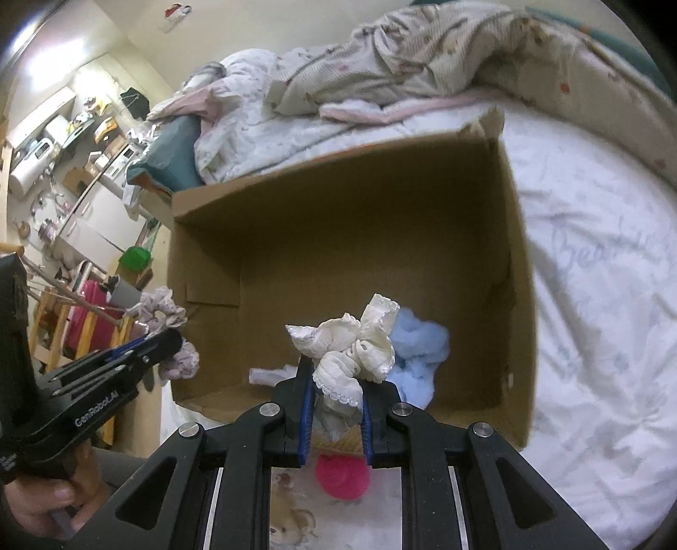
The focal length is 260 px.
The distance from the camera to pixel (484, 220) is 20.0cm.
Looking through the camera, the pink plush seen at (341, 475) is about 16.8cm away.
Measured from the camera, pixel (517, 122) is 34.9cm away.
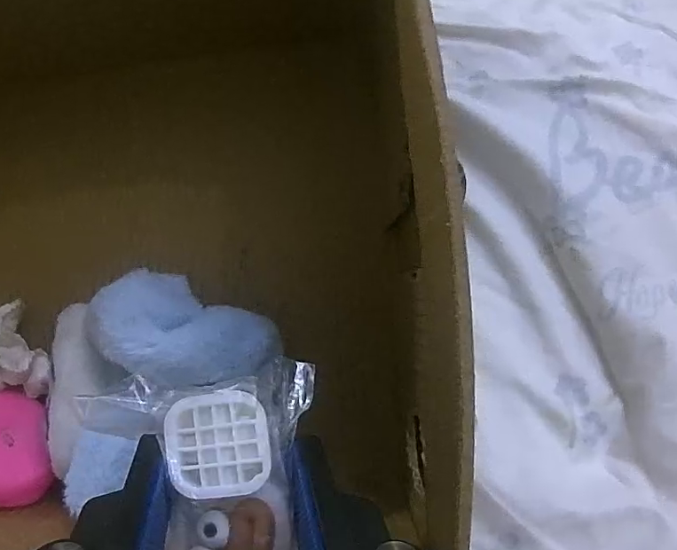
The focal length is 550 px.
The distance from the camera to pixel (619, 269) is 22.1cm.
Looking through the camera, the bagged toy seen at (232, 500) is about 10.0cm away.
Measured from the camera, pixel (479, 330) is 22.3cm away.
